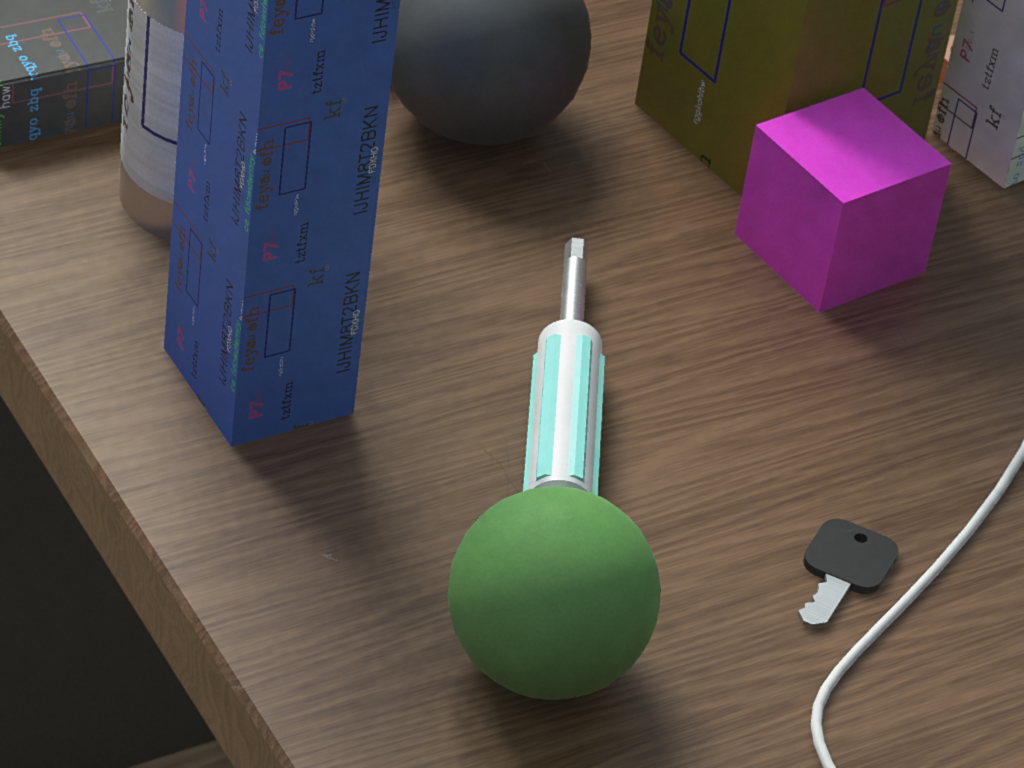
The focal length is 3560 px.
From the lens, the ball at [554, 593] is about 91.9 centimetres away.
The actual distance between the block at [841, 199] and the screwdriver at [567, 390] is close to 11.0 centimetres.
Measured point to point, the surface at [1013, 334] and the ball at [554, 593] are 23.9 centimetres apart.
